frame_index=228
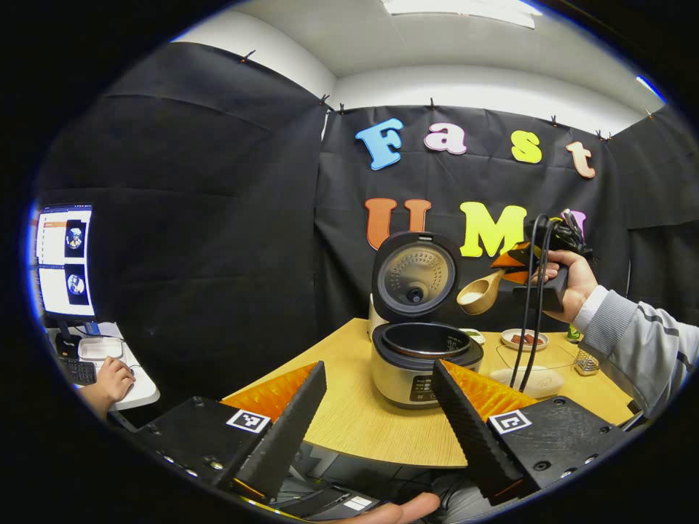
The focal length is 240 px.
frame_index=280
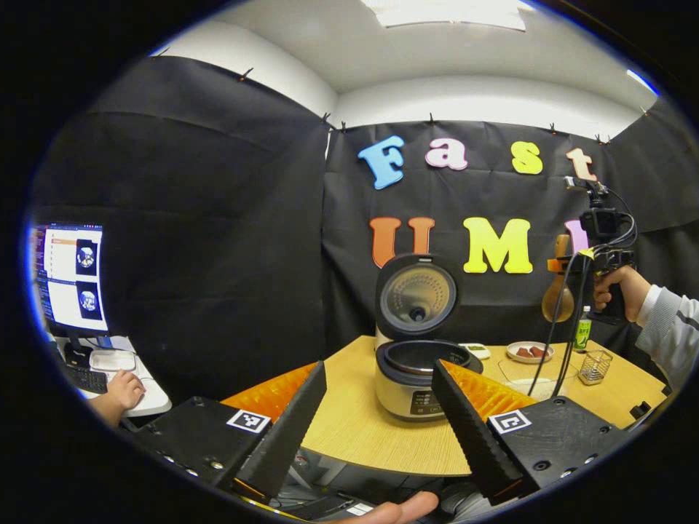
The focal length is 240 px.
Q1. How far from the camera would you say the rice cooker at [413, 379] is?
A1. Roughly 13.6 inches

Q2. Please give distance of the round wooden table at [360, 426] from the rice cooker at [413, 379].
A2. Roughly 6.3 inches

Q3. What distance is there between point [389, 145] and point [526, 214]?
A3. Roughly 31.2 inches

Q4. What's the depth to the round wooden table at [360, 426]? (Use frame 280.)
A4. Roughly 13.5 inches

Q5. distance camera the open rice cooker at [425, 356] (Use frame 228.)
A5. Roughly 13.7 inches

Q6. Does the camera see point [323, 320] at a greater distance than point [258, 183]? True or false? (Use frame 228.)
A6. True

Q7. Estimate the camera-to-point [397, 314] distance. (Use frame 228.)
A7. Roughly 20.6 inches

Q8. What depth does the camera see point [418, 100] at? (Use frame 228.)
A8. Roughly 39.6 inches

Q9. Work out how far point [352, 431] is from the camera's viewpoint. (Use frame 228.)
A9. Roughly 11.4 inches

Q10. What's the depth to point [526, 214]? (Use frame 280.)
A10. Roughly 31.6 inches

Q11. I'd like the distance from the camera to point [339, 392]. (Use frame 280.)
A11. Roughly 19.2 inches

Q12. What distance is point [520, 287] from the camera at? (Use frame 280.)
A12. Roughly 31.6 inches

